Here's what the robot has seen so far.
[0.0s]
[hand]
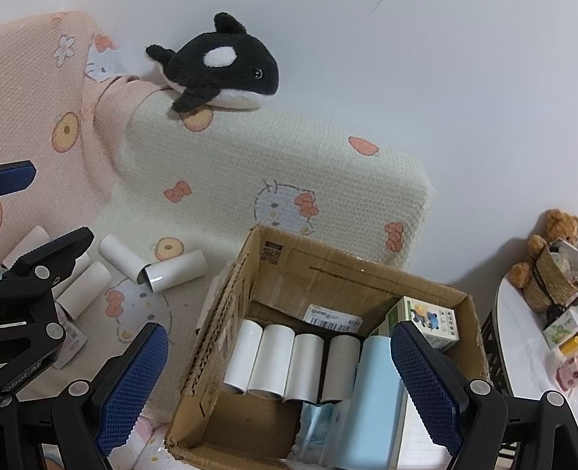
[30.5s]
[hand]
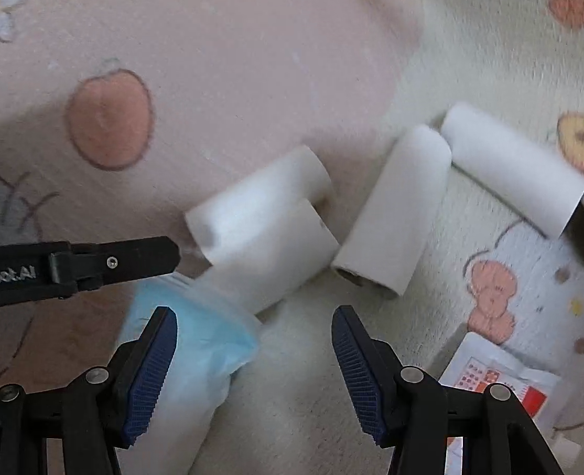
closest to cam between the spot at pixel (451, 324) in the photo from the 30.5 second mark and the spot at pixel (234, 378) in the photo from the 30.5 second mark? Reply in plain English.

Of the spot at pixel (451, 324) in the photo from the 30.5 second mark and the spot at pixel (234, 378) in the photo from the 30.5 second mark, the one in front from the camera's view is the spot at pixel (451, 324) in the photo from the 30.5 second mark.

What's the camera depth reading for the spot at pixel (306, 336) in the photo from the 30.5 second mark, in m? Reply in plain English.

Seen from the camera, the spot at pixel (306, 336) in the photo from the 30.5 second mark lies at a depth of 0.188 m.

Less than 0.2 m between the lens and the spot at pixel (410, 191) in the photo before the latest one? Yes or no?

No.

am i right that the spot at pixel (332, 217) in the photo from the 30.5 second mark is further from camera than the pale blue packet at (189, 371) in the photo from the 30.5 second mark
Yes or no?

Yes.

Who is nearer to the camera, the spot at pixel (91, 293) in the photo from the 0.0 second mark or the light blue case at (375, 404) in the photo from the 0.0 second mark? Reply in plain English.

The spot at pixel (91, 293) in the photo from the 0.0 second mark and the light blue case at (375, 404) in the photo from the 0.0 second mark differ in depth, and the closer of them is the light blue case at (375, 404) in the photo from the 0.0 second mark.

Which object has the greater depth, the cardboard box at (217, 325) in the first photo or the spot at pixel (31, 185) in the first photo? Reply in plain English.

Given the cardboard box at (217, 325) in the first photo and the spot at pixel (31, 185) in the first photo, the farther one from the lens is the spot at pixel (31, 185) in the first photo.

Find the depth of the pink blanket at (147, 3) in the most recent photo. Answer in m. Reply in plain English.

The photo places the pink blanket at (147, 3) in the most recent photo at a depth of 0.156 m.

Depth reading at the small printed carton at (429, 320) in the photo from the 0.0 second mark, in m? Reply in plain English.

The small printed carton at (429, 320) in the photo from the 0.0 second mark has a depth from the camera of 0.325 m.

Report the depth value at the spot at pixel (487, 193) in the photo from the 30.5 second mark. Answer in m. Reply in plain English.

The photo places the spot at pixel (487, 193) in the photo from the 30.5 second mark at a depth of 0.176 m.

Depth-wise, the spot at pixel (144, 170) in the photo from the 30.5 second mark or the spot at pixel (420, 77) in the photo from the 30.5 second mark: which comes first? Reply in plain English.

Looking at the spot at pixel (144, 170) in the photo from the 30.5 second mark and the spot at pixel (420, 77) in the photo from the 30.5 second mark, the camera sits closer to the spot at pixel (144, 170) in the photo from the 30.5 second mark.

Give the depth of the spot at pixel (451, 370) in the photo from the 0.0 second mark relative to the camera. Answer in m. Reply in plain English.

The range from the camera to the spot at pixel (451, 370) in the photo from the 0.0 second mark is 0.081 m.

